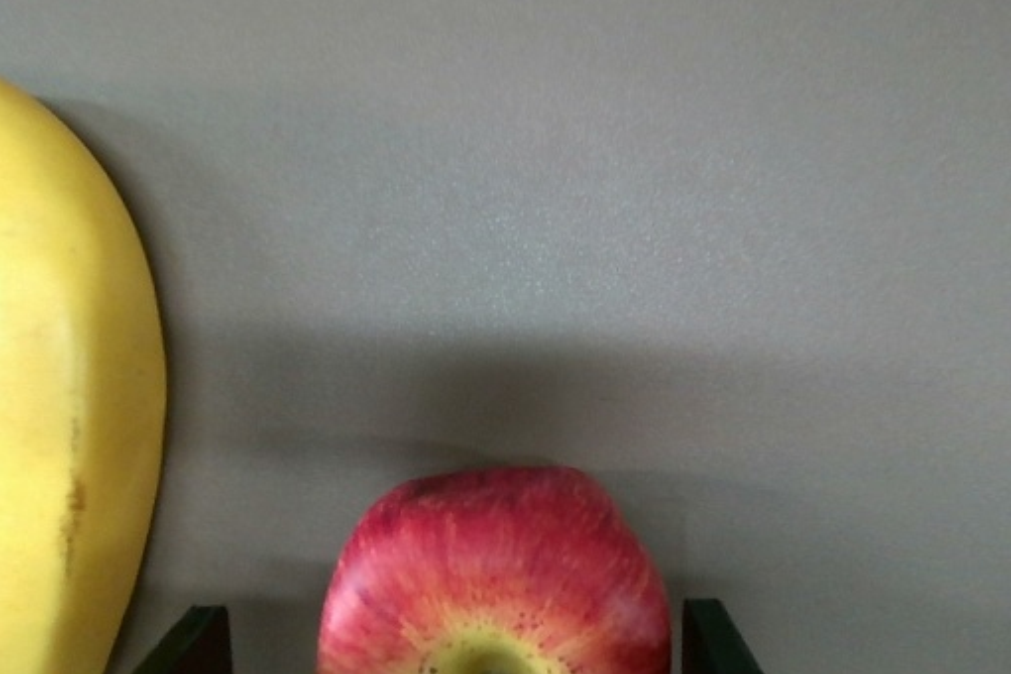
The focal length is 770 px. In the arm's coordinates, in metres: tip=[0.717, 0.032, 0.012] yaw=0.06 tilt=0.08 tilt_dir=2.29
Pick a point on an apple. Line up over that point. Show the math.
Apple: pixel (494, 639)
Going straight down, the gripper lands at: (461, 620)
Error right in the picture ~ 0.010 m
Error up in the picture ~ 0.013 m (as if seen from straight overhead; perspective puts the point's pixel below the landing spot)
Picture right, in the arm's axes = (cos(yaw), sin(yaw)) = (cos(0.06), sin(0.06)) = (0.998, 0.060)
Picture up, in the arm's axes = (-sin(yaw), cos(yaw)) = (-0.060, 0.998)
Move = error right * picture right + error up * picture up = 0.010 * (0.998, 0.060) + 0.013 * (-0.060, 0.998) = (0.009, 0.014) m
Goal = tip + move = (0.717, 0.032) + (0.009, 0.014) = (0.726, 0.046) m
Length of the move = sqrt(0.009**2 + 0.014**2) = 0.017 m
Already lined up (within 0.02 m)? 0.017 < 0.02, so yes
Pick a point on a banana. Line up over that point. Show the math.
Banana: pixel (36, 419)
Going straight down, the gripper lands at: (461, 620)
Error right in the picture ~ -0.083 m
Error up in the picture ~ 0.046 m
Picture right, in the arm's axes = (cos(yaw), sin(yaw)) = (cos(0.06), sin(0.06)) = (0.998, 0.060)
Picture up, in the arm's axes = (-sin(yaw), cos(yaw)) = (-0.060, 0.998)
Move = error right * picture right + error up * picture up = -0.083 * (0.998, 0.060) + 0.046 * (-0.060, 0.998) = (-0.086, 0.041) m
Goal = tip + move = (0.717, 0.032) + (-0.086, 0.041) = (0.631, 0.073) m
Length of the move = sqrt((-0.086)**2 + 0.041**2) = 0.095 m
Already lined up (within 0.02 m)? 0.095 >= 0.02, so no
